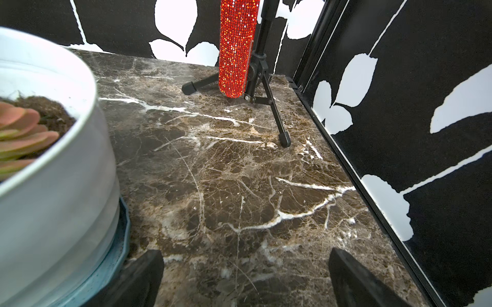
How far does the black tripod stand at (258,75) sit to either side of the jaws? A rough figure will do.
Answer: right by 20 mm
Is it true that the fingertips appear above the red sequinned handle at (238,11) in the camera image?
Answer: no
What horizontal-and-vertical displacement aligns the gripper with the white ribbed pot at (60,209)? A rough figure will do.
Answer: left by 70 mm; up by 42 mm
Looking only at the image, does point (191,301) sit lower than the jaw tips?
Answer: yes
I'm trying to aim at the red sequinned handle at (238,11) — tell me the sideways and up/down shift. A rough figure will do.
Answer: left by 7 mm; up by 132 mm
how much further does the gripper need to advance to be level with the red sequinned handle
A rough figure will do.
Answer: ~143 mm
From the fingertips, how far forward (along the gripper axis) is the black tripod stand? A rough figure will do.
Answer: ~220 mm
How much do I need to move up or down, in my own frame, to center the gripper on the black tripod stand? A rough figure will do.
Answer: up by 76 mm
